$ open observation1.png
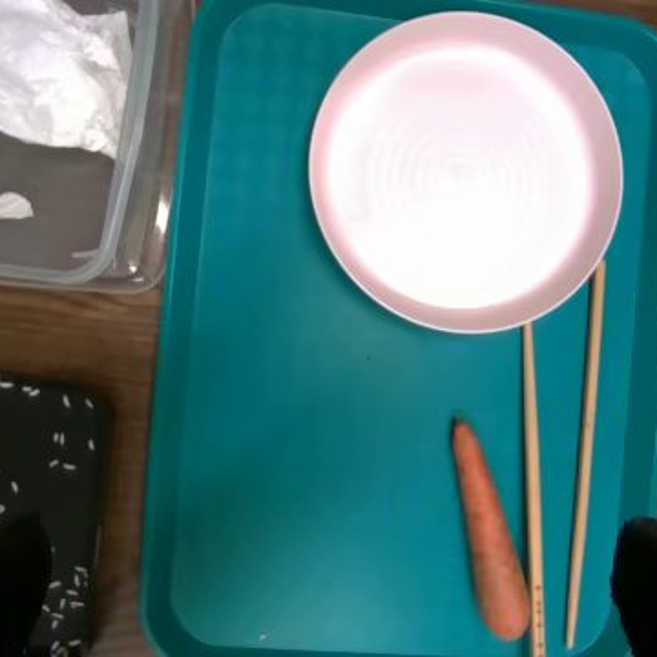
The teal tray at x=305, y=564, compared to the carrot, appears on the left side in the image.
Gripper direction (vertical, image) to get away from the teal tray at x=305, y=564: up.
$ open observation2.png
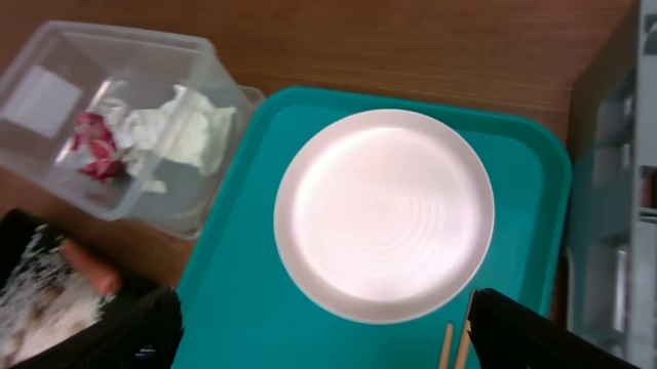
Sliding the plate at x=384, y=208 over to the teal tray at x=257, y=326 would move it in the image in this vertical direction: down.
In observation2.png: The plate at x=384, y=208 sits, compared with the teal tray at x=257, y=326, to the right in the photo.
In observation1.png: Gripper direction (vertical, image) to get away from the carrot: up.
